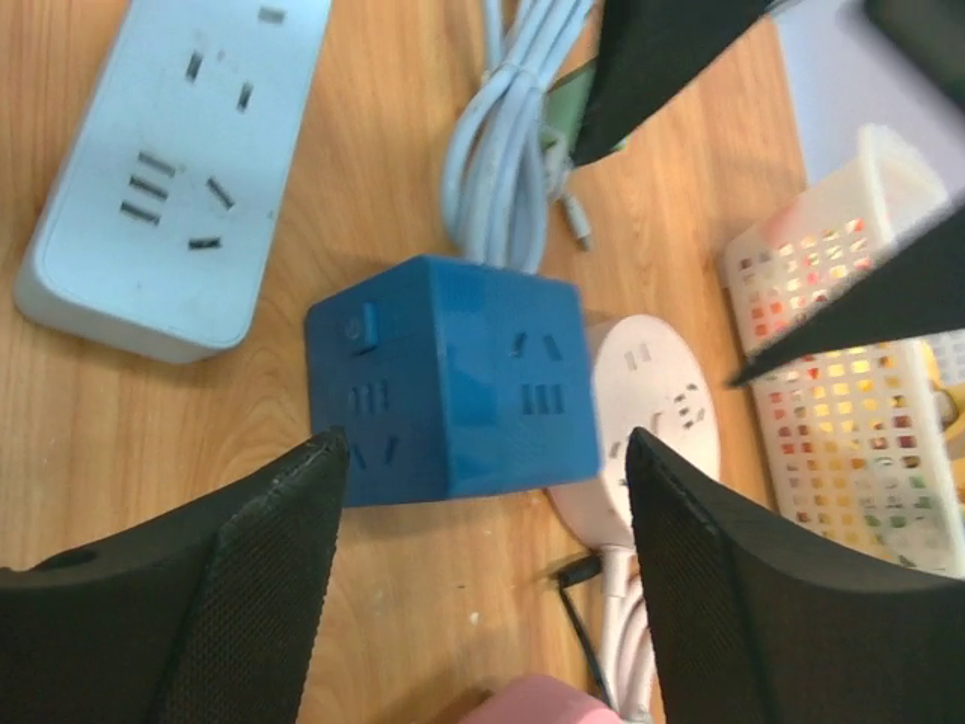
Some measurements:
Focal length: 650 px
State the distance between the gripper fingertips and the white power strip near x=142, y=272. I need it in inches.
Answer: 3.2
